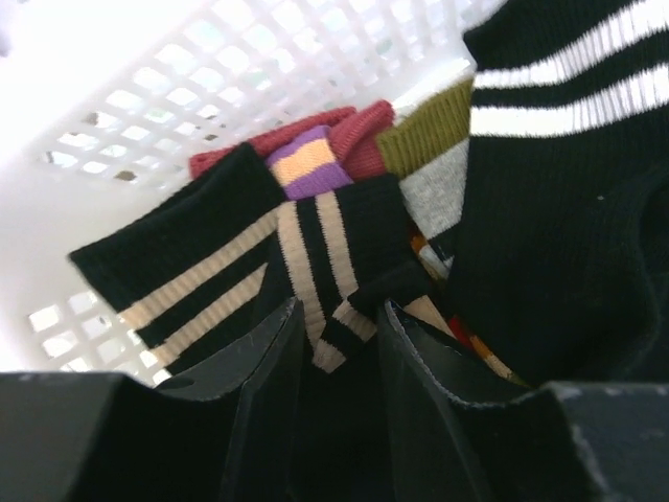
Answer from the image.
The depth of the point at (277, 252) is 15.7 centimeters.
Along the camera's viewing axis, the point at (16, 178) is 12.3 centimeters out.
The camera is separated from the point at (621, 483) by 2.9 centimeters.
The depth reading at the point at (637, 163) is 11.4 centimeters.
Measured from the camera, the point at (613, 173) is 12.0 centimeters away.
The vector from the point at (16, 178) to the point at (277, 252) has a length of 8.4 centimeters.
